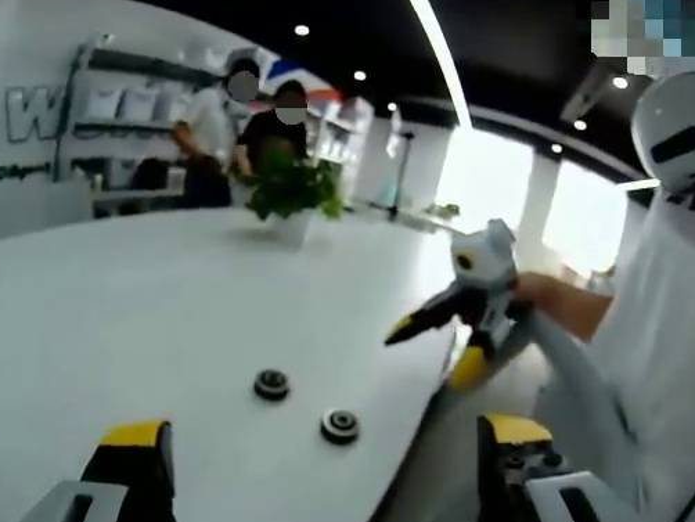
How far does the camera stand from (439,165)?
498.0 cm

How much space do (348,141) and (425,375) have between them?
450.1cm

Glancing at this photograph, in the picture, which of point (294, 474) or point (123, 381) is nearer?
point (294, 474)

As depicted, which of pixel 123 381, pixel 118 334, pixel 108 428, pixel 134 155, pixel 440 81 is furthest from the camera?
pixel 440 81

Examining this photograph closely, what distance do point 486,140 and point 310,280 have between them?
513.2cm

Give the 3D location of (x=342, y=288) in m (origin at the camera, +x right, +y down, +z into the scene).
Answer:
(-0.011, 0.065, 0.696)

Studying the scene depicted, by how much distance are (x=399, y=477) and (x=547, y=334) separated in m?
0.227

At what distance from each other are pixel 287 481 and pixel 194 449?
0.311 ft

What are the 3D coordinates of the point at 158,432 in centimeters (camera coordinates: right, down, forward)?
(-6.6, 6.0, 7.5)

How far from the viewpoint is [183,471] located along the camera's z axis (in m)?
0.183

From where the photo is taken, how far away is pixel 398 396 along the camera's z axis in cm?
36.6

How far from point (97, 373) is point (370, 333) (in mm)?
443

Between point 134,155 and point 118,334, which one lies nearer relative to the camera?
point 118,334

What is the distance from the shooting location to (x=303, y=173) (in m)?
0.907

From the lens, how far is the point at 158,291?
18.50 inches

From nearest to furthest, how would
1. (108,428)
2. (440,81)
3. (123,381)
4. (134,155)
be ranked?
(108,428), (123,381), (134,155), (440,81)

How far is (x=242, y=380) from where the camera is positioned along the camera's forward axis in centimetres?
32.7

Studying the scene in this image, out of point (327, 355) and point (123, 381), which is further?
point (327, 355)

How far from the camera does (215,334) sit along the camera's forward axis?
0.402 meters

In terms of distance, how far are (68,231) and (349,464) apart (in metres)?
1.032

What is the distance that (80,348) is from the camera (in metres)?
0.265

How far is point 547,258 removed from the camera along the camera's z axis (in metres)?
4.249

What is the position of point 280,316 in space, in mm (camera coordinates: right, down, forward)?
(-118, 97, 504)
